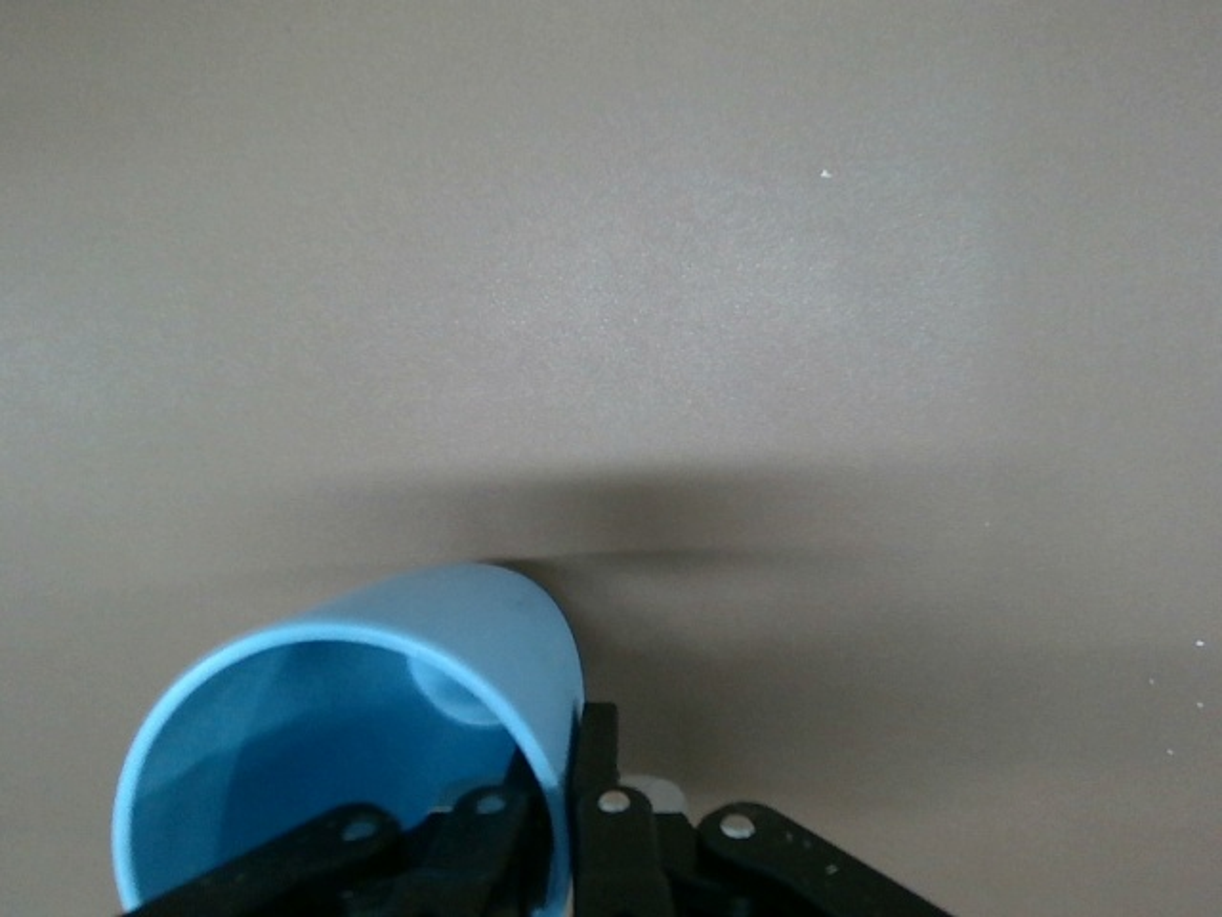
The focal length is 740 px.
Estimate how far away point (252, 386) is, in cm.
21.9
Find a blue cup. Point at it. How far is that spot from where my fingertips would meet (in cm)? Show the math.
Where the fingertips would meet: pixel (570, 746), depth ≈ 16.4 cm
Blue cup: pixel (396, 698), depth ≈ 21.3 cm
Forward = object depth - fingertip depth = 21.3 - 16.4 = 4.9 cm
Right of the fingertips ≈ -5.4 cm
Down from the fingertips ≈ 0.5 cm
Total distance = √(forward² + right² + down²) = √(4.9² + (-5.4)² + 0.5²) = 7.3 cm
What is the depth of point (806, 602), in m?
0.219
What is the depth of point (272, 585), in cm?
22.6
